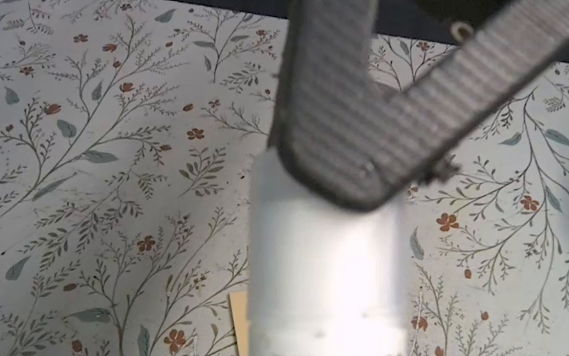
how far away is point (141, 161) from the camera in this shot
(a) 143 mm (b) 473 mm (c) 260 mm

(b)

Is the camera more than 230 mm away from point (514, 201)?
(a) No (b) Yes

(b)

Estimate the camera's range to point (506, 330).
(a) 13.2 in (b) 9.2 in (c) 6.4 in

(a)

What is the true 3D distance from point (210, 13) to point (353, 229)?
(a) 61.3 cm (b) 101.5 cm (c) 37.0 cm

(a)

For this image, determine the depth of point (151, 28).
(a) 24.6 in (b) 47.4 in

(a)

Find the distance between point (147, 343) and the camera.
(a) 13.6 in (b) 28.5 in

(a)

